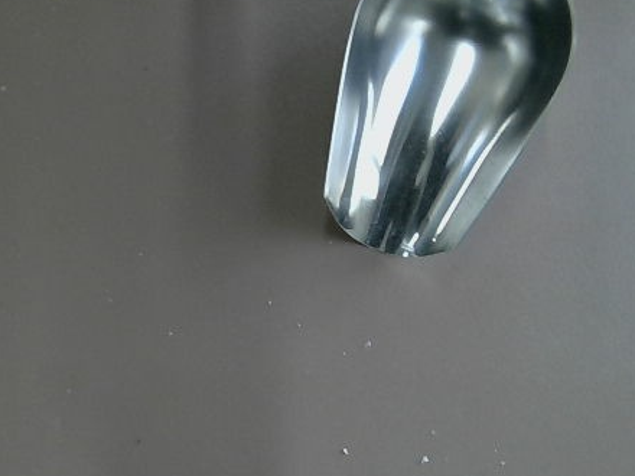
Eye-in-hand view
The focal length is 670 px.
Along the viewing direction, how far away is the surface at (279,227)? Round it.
34 cm.
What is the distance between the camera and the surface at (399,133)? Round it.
32 cm.
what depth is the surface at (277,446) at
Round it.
33 cm.
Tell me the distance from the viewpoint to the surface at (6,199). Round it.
34 cm.
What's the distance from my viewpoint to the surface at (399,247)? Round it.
32 cm.
